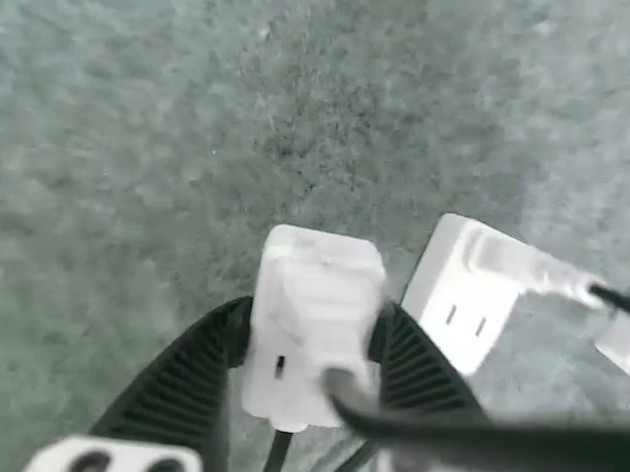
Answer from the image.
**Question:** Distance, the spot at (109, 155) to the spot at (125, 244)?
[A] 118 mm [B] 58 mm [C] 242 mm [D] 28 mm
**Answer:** D

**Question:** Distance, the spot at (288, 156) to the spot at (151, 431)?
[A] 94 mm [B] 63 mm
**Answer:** A

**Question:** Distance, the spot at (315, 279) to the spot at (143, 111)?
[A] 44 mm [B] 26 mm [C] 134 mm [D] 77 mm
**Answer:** D

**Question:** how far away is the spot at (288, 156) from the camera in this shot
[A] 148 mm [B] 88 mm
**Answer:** A

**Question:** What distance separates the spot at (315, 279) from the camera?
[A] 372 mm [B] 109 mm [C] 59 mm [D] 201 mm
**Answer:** B

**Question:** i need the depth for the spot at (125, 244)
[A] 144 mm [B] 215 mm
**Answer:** A

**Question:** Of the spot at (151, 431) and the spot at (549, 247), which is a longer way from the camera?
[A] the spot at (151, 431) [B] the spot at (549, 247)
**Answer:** B

